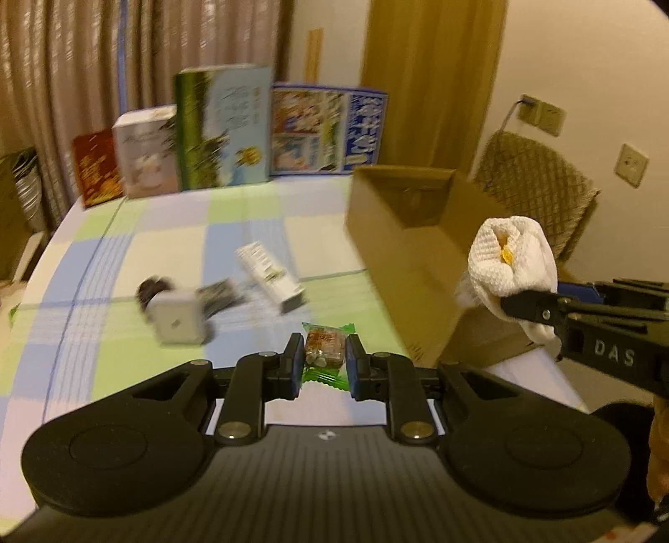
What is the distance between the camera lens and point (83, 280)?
0.397 m

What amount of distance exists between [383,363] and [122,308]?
1.354 ft

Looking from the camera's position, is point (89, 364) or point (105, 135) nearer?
point (89, 364)

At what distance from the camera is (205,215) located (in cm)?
57.5

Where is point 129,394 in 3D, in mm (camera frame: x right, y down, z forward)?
(-52, 35, 66)

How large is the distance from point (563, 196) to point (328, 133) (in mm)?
646

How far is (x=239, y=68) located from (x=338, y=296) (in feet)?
1.554

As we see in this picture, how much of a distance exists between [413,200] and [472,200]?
112mm

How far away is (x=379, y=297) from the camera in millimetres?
447

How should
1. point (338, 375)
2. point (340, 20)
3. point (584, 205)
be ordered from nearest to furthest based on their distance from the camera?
point (338, 375), point (584, 205), point (340, 20)

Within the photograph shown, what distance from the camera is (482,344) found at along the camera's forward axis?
0.305m

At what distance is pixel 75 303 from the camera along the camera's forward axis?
1.171ft

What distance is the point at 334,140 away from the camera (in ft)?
2.339

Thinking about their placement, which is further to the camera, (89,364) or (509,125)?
(509,125)

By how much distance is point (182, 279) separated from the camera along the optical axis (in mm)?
433

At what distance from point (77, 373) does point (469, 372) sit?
414 millimetres

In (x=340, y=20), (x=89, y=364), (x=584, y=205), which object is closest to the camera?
(x=89, y=364)

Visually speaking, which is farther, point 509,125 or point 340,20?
point 509,125

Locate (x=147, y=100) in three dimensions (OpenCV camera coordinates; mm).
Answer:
(-847, -776, 1146)

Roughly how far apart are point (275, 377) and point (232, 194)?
0.614 metres

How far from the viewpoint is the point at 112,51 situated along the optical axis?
910 millimetres

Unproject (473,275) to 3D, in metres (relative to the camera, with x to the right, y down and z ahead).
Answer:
(0.096, 0.007, 0.190)

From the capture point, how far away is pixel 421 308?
0.326 m
